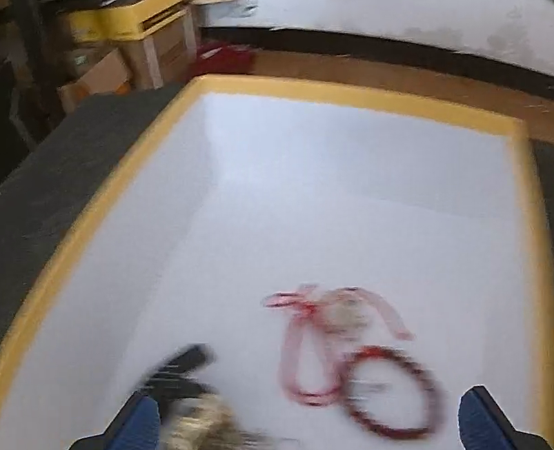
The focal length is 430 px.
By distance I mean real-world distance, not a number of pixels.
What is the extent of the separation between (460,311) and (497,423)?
8.49 inches

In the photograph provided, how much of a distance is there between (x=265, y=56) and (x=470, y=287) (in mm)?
1503

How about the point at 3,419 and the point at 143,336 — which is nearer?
the point at 3,419

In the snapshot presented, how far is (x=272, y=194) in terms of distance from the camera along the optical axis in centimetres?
36.6

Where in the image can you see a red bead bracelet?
(390, 395)

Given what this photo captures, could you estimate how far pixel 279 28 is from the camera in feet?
5.058

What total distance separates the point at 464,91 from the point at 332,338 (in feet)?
4.604

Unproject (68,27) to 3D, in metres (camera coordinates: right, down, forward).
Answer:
(-0.677, -0.660, 1.149)

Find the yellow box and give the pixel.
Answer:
[538,218]

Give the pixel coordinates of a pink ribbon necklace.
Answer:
(324, 335)

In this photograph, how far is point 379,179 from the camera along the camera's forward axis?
13.24 inches

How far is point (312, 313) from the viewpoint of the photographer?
28.5 centimetres

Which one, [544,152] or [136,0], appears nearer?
[544,152]

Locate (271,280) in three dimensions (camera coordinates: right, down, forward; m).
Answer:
(-0.004, 0.040, 0.307)

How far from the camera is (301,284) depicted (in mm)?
303

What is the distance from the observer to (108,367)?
0.828ft

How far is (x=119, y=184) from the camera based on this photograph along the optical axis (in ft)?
0.798

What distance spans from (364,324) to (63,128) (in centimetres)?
44.3

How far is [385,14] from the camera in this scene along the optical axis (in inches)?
54.66

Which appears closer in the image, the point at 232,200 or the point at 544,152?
the point at 232,200
